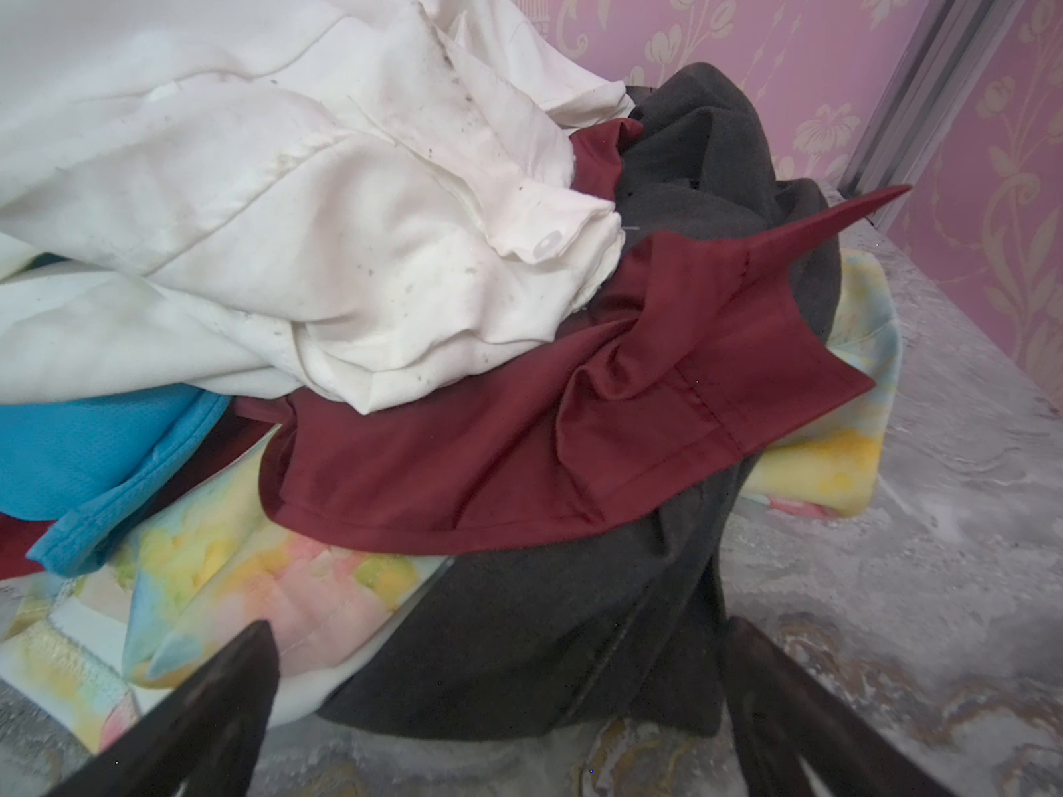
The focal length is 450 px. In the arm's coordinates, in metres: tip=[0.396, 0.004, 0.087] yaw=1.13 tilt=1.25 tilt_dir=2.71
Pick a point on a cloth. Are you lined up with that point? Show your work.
Cloth: at (59, 449)
Where the gripper would land if lowered straight down: (497, 699)
Error right in the image ≈ -0.151 m
Error up in the image ≈ 0.068 m
Image right, in the arm's axes = (cos(yaw), sin(yaw)) = (cos(1.13), sin(1.13)) = (0.427, 0.904)
Image up, in the arm's axes = (-sin(yaw), cos(yaw)) = (-0.904, 0.427)
Move = error right · image right + error up · image up = -0.151 · (0.427, 0.904) + 0.068 · (-0.904, 0.427) = (-0.126, -0.107) m
Target = tip + move = (0.396, 0.004) + (-0.126, -0.107) = (0.270, -0.103) m
Distance to move = √((-0.126)² + (-0.107)²) = 0.165 m
Lined up (within 0.02 m)? 0.165 ≥ 0.02, so no
